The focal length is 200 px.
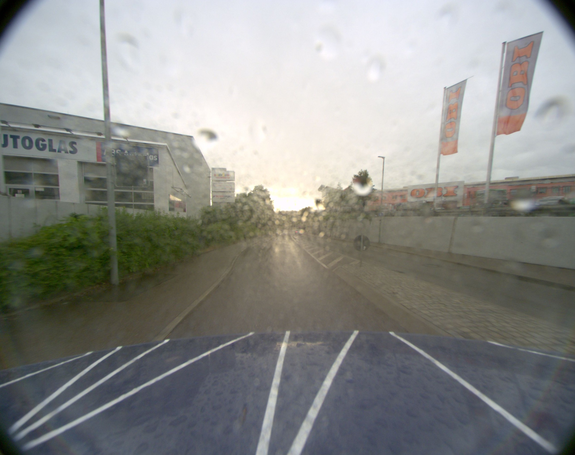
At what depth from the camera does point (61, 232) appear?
13.7 ft

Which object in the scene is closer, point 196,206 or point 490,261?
point 490,261

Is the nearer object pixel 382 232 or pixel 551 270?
pixel 551 270

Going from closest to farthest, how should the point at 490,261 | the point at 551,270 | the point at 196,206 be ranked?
the point at 551,270
the point at 490,261
the point at 196,206

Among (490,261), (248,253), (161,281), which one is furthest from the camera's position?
(248,253)

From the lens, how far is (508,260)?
355 inches

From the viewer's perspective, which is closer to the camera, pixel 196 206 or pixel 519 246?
pixel 519 246

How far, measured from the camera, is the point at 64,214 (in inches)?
198

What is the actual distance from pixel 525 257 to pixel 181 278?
1349 cm

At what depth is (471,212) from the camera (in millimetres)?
11393

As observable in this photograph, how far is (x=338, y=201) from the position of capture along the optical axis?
37824mm

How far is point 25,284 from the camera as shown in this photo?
351cm

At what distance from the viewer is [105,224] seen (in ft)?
18.9

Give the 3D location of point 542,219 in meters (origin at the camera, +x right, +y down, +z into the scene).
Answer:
(10.70, -0.43, 8.50)

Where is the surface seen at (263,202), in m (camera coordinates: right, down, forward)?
(-6.65, -7.17, 53.56)

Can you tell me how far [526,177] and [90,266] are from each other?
75.8 meters

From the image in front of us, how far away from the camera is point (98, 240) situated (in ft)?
16.5

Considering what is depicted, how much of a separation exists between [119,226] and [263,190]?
56.1m

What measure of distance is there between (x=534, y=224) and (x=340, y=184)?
101ft

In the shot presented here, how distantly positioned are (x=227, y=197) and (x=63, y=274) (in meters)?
24.1

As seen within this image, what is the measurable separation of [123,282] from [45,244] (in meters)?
2.10

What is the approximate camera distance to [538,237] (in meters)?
8.10

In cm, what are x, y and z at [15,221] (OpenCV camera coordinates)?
(-529, -16, 390)
